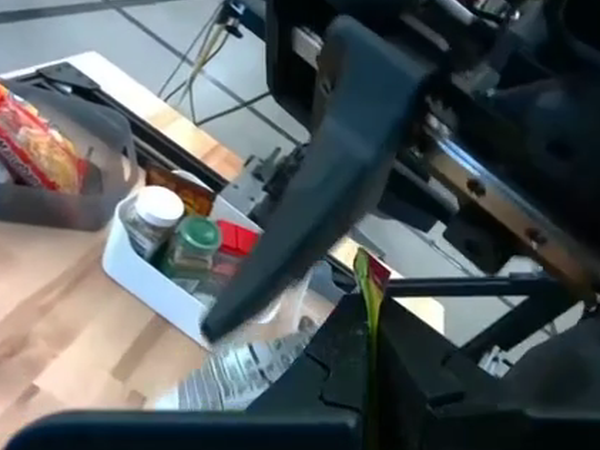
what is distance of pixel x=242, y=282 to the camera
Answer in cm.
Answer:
10.6 cm.
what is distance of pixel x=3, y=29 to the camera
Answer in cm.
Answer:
212.2 cm.
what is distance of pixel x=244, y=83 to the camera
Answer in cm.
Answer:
311.5 cm.
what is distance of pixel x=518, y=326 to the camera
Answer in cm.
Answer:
62.2 cm.
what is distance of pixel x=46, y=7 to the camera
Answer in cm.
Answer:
243.2 cm.
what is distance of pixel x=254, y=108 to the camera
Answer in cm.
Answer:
295.4 cm.
